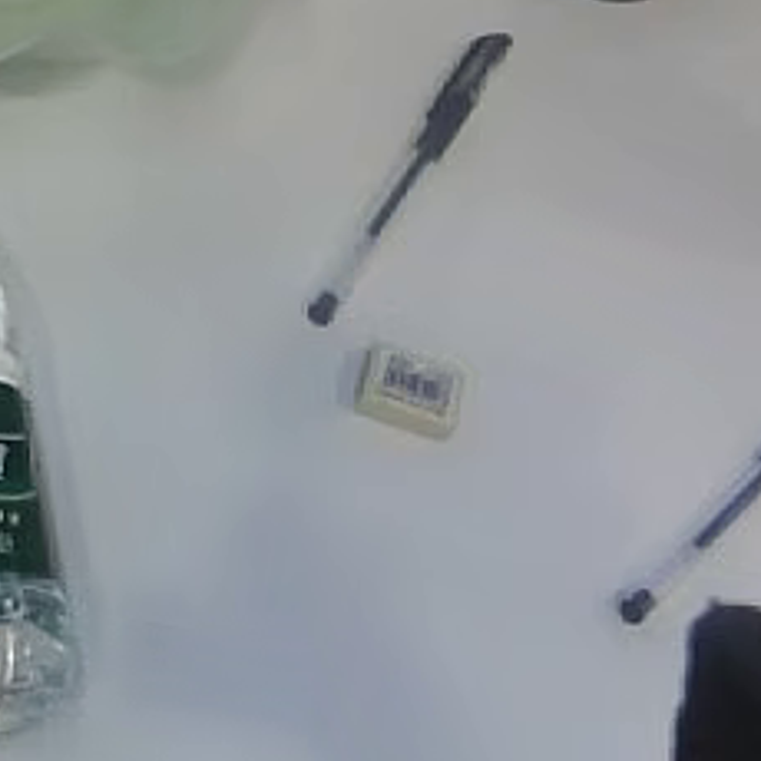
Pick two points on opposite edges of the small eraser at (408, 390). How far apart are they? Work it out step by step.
Physical span ≈ 3.2 cm
Opposite edges: (363, 378), (459, 405)
Apparent span = sqrt((459 - 363)^2 + (405 - 378)^2) = 100 px
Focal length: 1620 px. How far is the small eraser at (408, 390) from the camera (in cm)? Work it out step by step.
Depth = focal length * physical span / apparent span = 1620 * 3.2 / 100 = 51.8 cm
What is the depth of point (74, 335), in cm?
49.6
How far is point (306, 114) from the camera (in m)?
0.567
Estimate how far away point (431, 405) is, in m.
0.510
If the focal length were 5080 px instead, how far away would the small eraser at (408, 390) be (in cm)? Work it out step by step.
Depth = focal length * physical span / apparent span = 5080 * 3.2 / 100 = 162.6 cm
